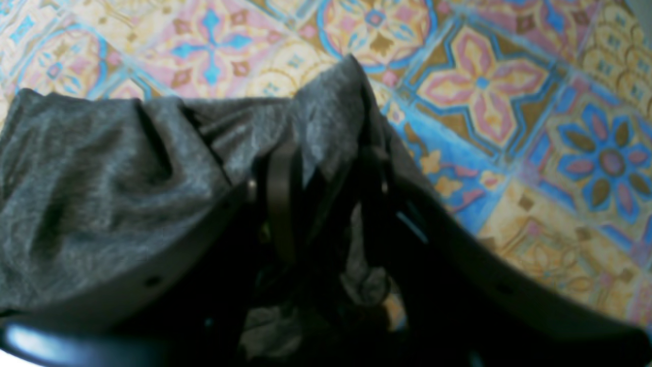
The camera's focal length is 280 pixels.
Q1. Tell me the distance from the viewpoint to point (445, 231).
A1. 0.071m

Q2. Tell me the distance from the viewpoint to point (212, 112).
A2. 0.167m

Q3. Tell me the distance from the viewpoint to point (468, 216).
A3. 0.166m

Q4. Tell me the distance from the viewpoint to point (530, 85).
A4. 0.185m

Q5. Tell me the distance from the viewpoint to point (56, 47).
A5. 0.218m

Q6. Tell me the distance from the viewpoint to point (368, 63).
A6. 0.197m

